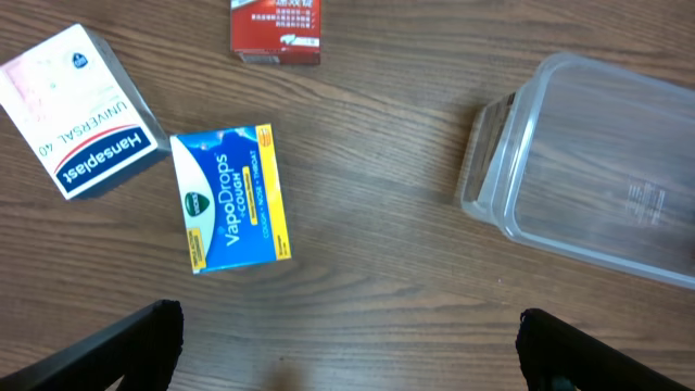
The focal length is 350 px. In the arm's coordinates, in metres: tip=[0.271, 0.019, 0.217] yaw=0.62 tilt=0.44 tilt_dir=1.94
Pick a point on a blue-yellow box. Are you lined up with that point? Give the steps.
Blue-yellow box: at (228, 177)
Going straight down, the gripper lands at: (318, 226)
Error right in the image ≈ -0.072 m
Error up in the image ≈ 0.043 m
Image right, in the arm's axes = (cos(yaw), sin(yaw)) = (cos(0.62), sin(0.62)) = (0.814, 0.581)
Image up, in the arm's axes = (-sin(yaw), cos(yaw)) = (-0.581, 0.814)
Move = error right × image right + error up × image up = -0.072 × (0.814, 0.581) + 0.043 × (-0.581, 0.814) = (-0.084, -0.007) m
New position = tip + move = (0.271, 0.019) + (-0.084, -0.007) = (0.187, 0.012) m
Distance to move = √((-0.084)² + (-0.007)²) = 0.084 m
Lined up (within 0.02 m)? 0.084 ≥ 0.02, so no
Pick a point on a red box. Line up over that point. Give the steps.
Red box: at (276, 25)
Going straight down, the gripper lands at: (318, 226)
Error right in the image ≈ -0.034 m
Error up in the image ≈ 0.163 m
Image right, in the arm's axes = (cos(yaw), sin(yaw)) = (cos(0.62), sin(0.62)) = (0.814, 0.581)
Image up, in the arm's axes = (-sin(yaw), cos(yaw)) = (-0.581, 0.814)
Move = error right × image right + error up × image up = -0.034 × (0.814, 0.581) + 0.163 × (-0.581, 0.814) = (-0.122, 0.113) m
New position = tip + move = (0.271, 0.019) + (-0.122, 0.113) = (0.149, 0.132) m
Distance to move = √((-0.122)² + 0.113²) = 0.166 m
Already lined up (within 0.02 m)? 0.166 ≥ 0.02, so no
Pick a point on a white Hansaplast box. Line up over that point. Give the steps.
White Hansaplast box: at (71, 99)
Going straight down, the gripper lands at: (318, 226)
Error right in the image ≈ -0.185 m
Error up in the image ≈ 0.100 m
Image right, in the arm's axes = (cos(yaw), sin(yaw)) = (cos(0.62), sin(0.62)) = (0.814, 0.581)
Image up, in the arm's axes = (-sin(yaw), cos(yaw)) = (-0.581, 0.814)
Move = error right × image right + error up × image up = -0.185 × (0.814, 0.581) + 0.100 × (-0.581, 0.814) = (-0.209, -0.026) m
New position = tip + move = (0.271, 0.019) + (-0.209, -0.026) = (0.062, -0.007) m
Distance to move = √((-0.209)² + (-0.026)²) = 0.211 m
Already lined up (within 0.02 m)? 0.211 ≥ 0.02, so no
